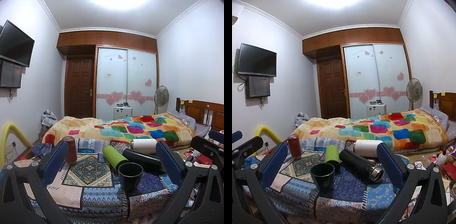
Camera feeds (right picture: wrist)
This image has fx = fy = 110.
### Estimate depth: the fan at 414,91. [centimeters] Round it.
Close to 156 centimeters.

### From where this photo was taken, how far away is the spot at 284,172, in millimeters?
Estimated at 351 millimeters.

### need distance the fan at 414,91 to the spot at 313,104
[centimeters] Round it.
Somewhere around 249 centimeters.

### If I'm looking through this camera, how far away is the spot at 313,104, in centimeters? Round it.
292 centimeters from the camera.

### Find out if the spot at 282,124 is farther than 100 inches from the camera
No.

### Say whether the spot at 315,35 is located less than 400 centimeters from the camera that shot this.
Yes.

